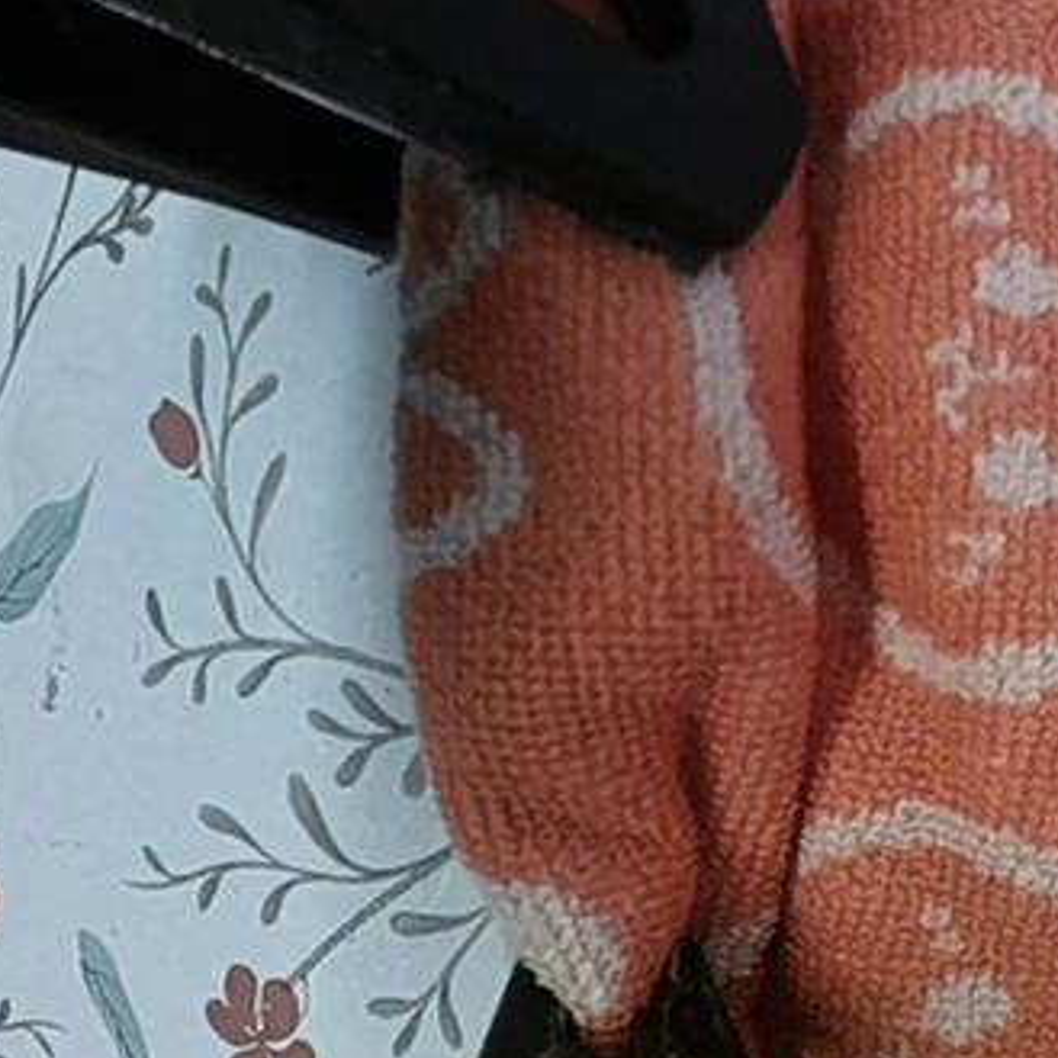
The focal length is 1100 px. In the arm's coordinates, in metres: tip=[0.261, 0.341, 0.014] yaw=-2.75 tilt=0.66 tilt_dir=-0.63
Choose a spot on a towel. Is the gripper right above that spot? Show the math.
Towel: at (1033, 606)
Going straight down, the gripper lands at: (655, 943)
Offset right in the picture: about 0.037 m
Offset up in the picture: about 0.035 m
Picture right, in the arm's axes = (cos(yaw), sin(yaw)) = (cos(-2.75), sin(-2.75)) = (-0.924, -0.382)
Picture up, in the arm's axes = (-sin(yaw), cos(yaw)) = (0.382, -0.924)
Move = offset right * picture right + offset up * picture up = 0.037 * (-0.924, -0.382) + 0.035 * (0.382, -0.924) = (-0.021, -0.046) m
Goal = tip + move = (0.261, 0.341) + (-0.021, -0.046) = (0.240, 0.295) m
Length of the move = sqrt((-0.021)^2 + (-0.046)^2) = 0.051 m
Lined up (within 0.02 m)? 0.051 >= 0.02, so no
